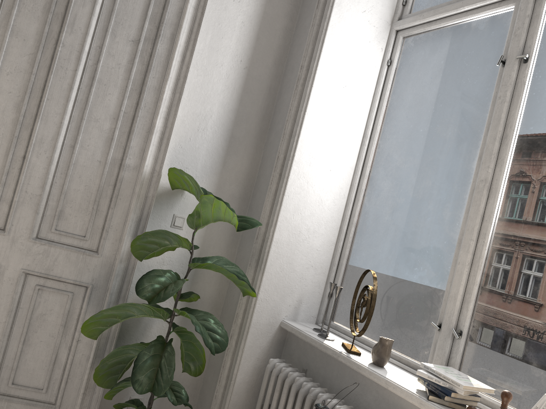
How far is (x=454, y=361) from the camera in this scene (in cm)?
212

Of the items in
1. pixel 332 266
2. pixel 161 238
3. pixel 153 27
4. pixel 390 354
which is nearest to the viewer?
pixel 390 354

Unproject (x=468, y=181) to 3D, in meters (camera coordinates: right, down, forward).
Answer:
(0.95, -0.13, 2.31)

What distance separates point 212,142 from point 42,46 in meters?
1.04

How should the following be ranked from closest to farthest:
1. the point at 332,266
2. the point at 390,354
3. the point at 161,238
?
the point at 390,354
the point at 161,238
the point at 332,266

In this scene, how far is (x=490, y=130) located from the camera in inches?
87.4

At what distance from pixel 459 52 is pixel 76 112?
2.10 meters

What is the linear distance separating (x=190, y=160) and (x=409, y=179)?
1256mm

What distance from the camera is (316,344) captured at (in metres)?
2.47

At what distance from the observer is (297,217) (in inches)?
108

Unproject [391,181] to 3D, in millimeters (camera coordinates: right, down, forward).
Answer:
(685, -158, 2731)

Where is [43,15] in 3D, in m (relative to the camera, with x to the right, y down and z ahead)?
(-1.24, -1.05, 2.56)

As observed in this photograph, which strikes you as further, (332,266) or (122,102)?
(332,266)

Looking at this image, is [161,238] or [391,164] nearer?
[161,238]

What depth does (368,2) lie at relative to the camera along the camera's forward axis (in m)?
2.87

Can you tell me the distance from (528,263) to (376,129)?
126cm

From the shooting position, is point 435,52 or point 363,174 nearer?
point 435,52

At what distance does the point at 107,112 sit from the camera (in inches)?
103

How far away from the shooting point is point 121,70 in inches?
103

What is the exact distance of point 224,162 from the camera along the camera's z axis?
9.43ft

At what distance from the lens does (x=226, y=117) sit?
2854mm

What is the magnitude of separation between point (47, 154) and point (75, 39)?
0.65 metres

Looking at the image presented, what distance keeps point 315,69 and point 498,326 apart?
165cm
